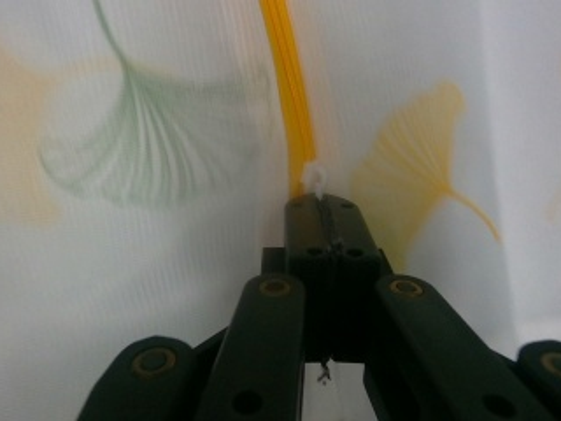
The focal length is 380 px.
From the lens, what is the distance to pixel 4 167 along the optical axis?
10.9 centimetres

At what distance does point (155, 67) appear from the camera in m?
0.109

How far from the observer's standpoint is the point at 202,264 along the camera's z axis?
108 mm

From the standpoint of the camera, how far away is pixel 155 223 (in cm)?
10.0

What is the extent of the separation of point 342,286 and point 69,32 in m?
0.097

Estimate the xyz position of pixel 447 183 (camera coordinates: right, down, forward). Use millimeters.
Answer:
(55, -9, 126)

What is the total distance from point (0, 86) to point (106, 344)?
81 millimetres

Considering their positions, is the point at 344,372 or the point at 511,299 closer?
the point at 344,372

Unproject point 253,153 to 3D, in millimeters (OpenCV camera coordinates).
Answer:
(-7, -16, 104)

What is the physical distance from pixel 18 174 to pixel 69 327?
0.163ft

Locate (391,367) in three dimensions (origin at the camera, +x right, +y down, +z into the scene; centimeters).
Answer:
(2.0, 2.8, 6.9)

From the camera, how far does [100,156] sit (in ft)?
0.370

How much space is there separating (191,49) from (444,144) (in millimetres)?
81

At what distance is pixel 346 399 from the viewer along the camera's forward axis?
0.332 ft

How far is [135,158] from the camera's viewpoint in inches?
4.51

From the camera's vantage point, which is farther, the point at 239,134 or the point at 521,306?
the point at 521,306

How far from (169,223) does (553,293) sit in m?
0.136

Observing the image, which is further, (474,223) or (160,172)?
(474,223)

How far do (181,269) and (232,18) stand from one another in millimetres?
68

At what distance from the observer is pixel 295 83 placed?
0.100m

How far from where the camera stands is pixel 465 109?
124 millimetres
